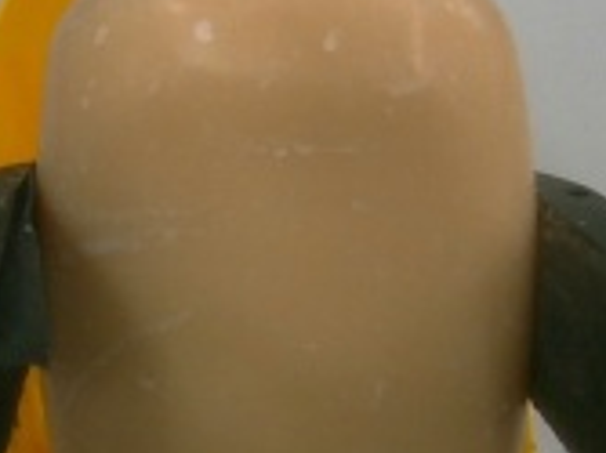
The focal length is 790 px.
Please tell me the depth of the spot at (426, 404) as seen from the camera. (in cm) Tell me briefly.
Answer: Relative to the camera, the spot at (426, 404) sits at a depth of 7.7 centimeters.
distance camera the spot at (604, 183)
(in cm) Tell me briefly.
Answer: From where the picture was taken, the spot at (604, 183) is about 18.7 centimeters away.
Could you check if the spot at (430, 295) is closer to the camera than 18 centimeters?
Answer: Yes
